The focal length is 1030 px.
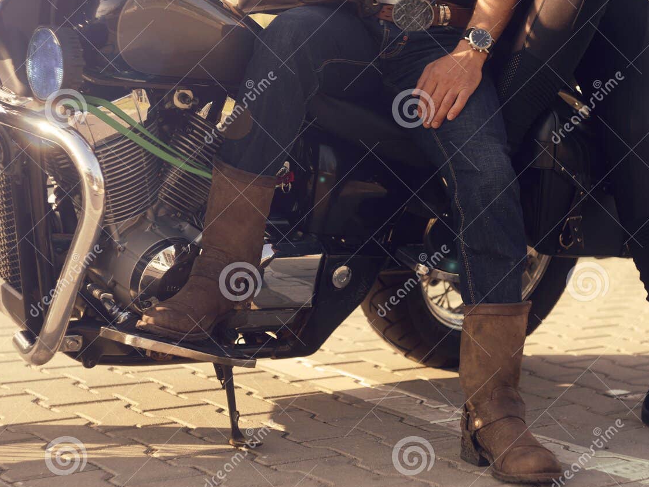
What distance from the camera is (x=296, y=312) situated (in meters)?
2.98

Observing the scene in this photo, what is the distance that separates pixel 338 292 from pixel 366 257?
135 mm

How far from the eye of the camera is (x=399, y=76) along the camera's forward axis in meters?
2.90

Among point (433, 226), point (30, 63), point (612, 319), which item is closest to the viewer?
point (30, 63)

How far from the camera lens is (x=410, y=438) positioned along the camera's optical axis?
3.12 m

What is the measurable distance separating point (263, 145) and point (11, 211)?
2.30 feet

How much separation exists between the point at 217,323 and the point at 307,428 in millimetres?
574

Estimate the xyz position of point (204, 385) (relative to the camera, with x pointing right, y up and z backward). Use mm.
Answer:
(-414, -489, -3565)

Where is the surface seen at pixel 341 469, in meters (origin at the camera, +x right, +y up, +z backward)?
(0.05, -0.61, -2.83)

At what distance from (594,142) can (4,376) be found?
2.15m

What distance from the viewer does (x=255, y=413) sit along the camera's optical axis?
10.9 ft

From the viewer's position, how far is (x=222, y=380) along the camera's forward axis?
2.99 m

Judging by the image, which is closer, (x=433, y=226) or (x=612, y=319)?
(x=433, y=226)

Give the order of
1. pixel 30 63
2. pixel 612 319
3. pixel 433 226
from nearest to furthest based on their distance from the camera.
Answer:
pixel 30 63 < pixel 433 226 < pixel 612 319

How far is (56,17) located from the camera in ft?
8.55

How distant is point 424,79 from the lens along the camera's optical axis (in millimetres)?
2800

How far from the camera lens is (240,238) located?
2722mm

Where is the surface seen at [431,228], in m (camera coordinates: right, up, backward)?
(0.33, 0.05, -3.21)

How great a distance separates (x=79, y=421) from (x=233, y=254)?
2.76 feet

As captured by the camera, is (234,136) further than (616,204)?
No

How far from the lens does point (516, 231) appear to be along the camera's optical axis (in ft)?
9.22

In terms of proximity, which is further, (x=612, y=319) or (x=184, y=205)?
(x=612, y=319)

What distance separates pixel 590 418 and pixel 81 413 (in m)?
1.63
